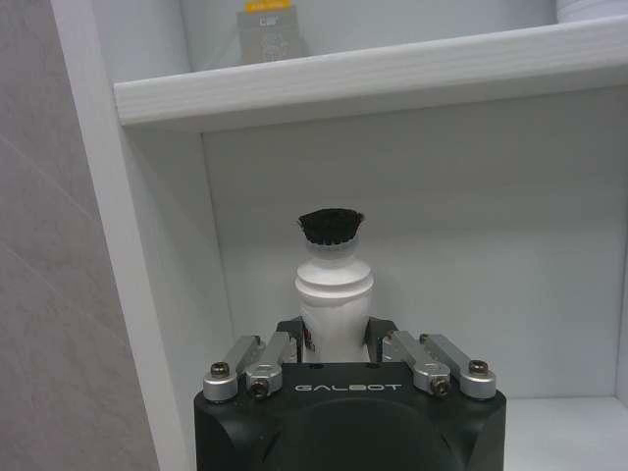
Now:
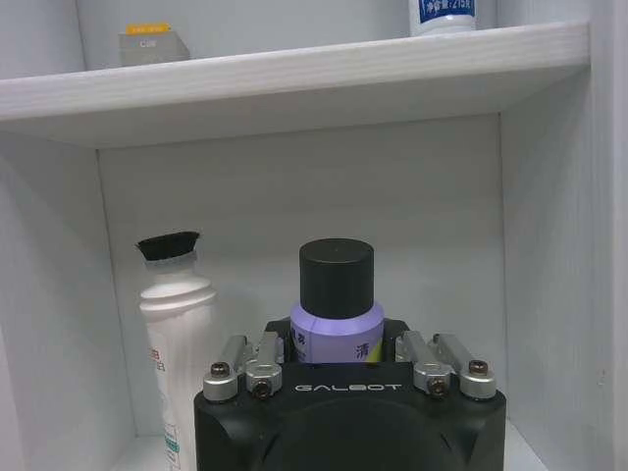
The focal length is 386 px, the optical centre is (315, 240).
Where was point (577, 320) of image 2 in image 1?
out of view
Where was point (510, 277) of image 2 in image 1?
out of view
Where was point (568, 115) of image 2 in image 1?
out of view
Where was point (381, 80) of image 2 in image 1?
[562, 68]
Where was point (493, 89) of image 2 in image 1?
out of view
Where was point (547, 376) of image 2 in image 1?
out of view
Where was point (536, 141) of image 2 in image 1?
out of view
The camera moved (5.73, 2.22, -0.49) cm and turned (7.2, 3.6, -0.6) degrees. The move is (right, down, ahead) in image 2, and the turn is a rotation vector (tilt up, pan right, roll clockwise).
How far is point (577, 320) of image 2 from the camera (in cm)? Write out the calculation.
Same point in image 1: out of view, so can't triangulate
Estimated depth ≈ 17.2 cm
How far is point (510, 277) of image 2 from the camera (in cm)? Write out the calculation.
Same point in image 1: out of view, so can't triangulate
Estimated depth ≈ 24.5 cm
